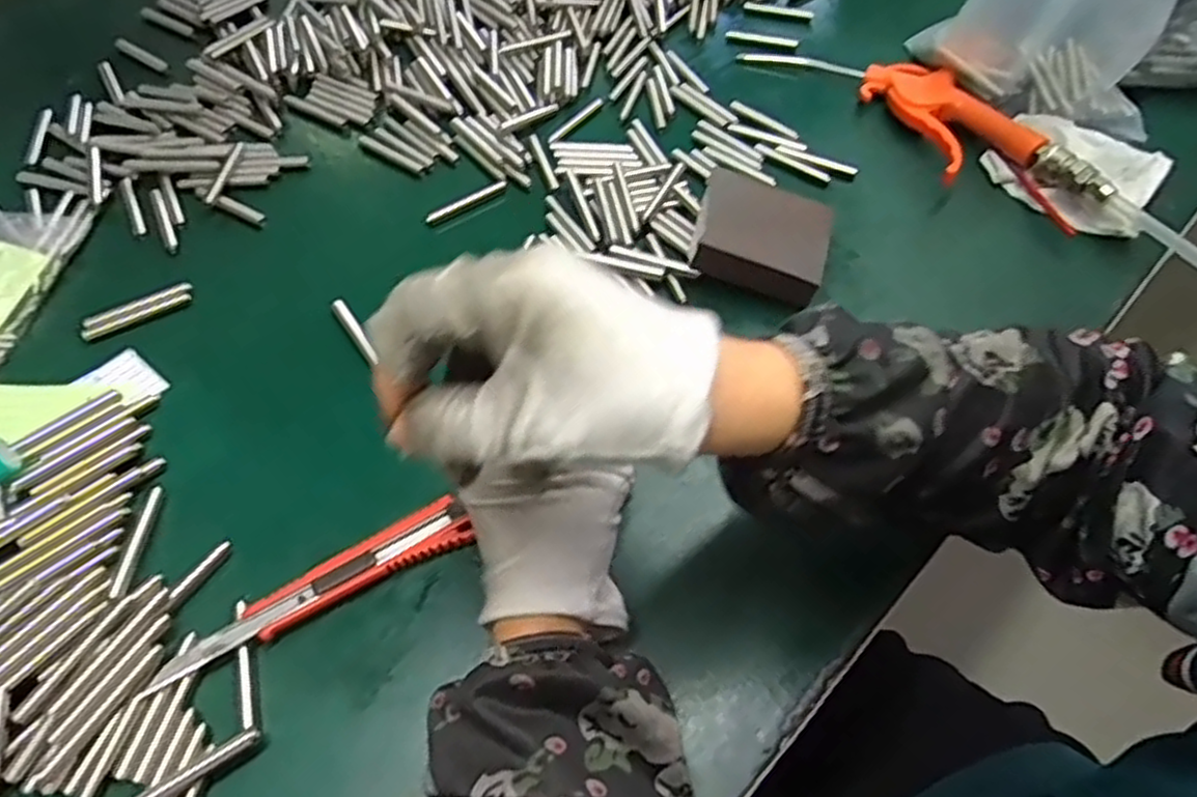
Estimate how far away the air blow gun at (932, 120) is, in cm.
54.0
